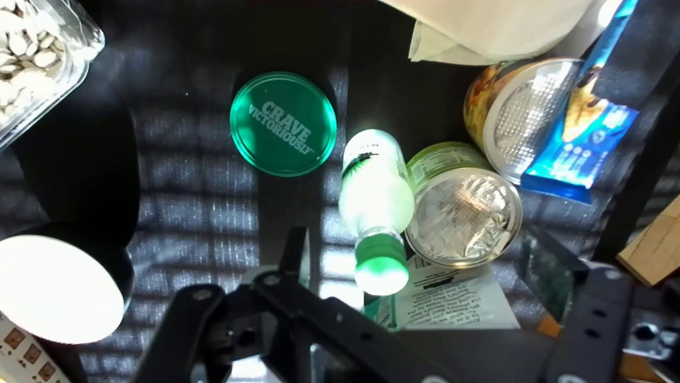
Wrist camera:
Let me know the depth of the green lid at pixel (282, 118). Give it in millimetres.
approximately 316 mm
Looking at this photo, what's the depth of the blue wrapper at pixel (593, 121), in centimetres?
approximately 23.4 cm
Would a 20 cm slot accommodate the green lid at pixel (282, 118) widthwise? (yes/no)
yes
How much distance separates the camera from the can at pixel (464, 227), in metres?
approximately 0.289 m
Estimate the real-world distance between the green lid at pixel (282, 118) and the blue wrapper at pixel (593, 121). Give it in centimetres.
approximately 21.7 cm
